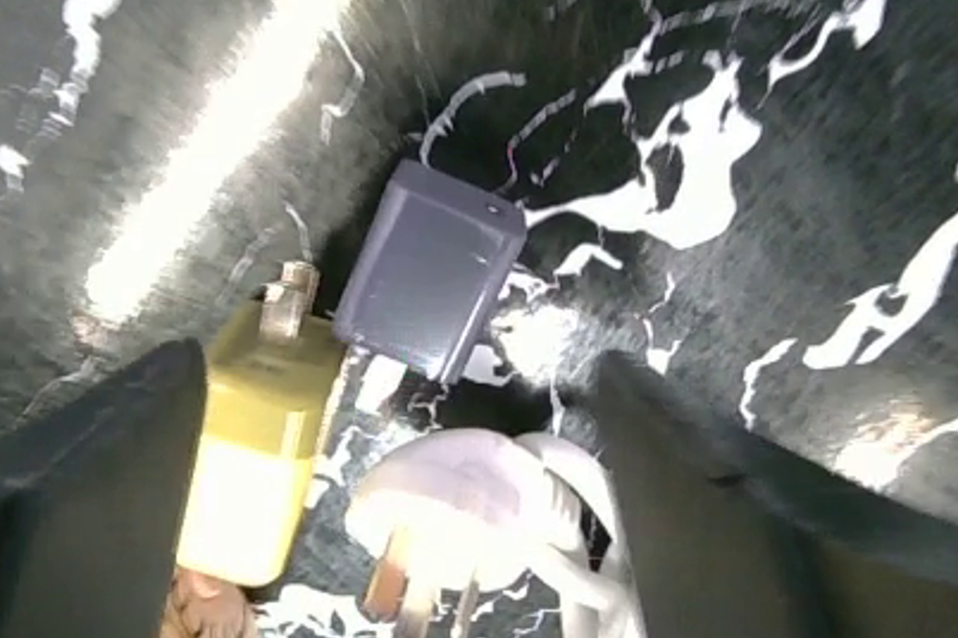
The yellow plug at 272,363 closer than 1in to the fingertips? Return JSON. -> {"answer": false}
